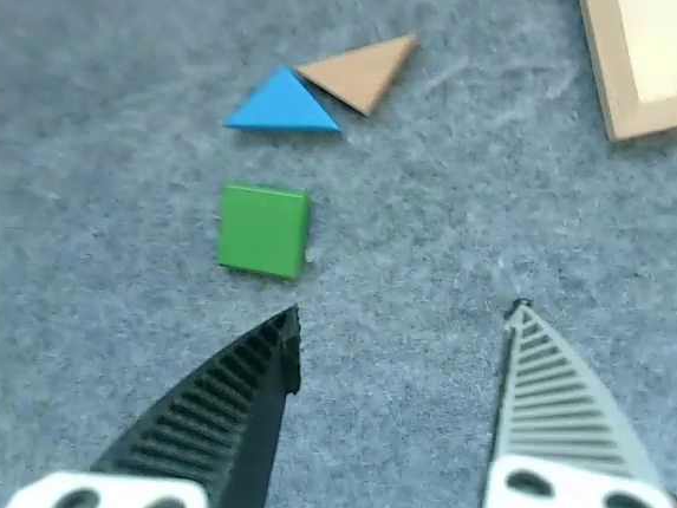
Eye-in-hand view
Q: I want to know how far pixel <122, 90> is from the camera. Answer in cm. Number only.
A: 23
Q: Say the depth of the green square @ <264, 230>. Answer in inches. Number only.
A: 8
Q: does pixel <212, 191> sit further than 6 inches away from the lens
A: yes
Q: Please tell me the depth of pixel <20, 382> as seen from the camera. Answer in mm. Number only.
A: 259
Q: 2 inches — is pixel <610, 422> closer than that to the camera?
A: no
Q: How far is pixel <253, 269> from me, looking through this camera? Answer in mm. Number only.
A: 217
